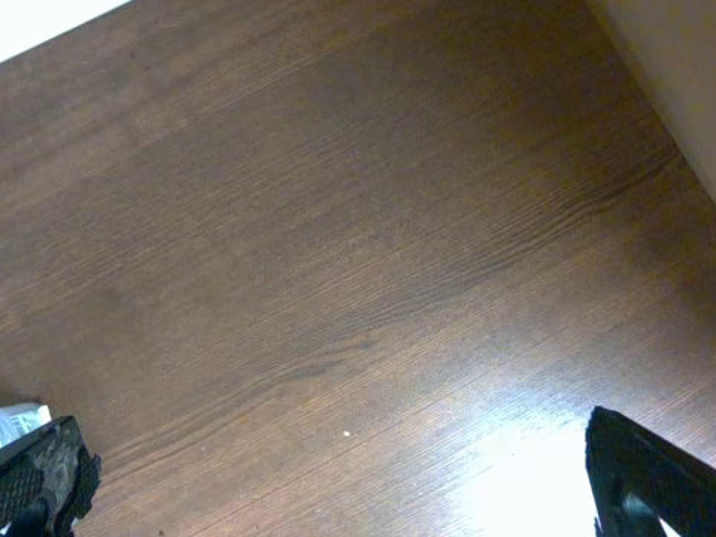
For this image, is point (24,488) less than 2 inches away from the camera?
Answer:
No.
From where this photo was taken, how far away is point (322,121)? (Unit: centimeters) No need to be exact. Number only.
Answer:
48
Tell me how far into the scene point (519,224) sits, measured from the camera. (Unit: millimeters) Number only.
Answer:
492
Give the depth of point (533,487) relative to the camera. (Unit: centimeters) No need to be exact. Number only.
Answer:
46
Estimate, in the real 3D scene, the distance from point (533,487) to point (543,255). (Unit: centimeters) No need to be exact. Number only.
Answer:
22
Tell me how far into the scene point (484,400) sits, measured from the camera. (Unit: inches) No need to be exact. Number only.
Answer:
18
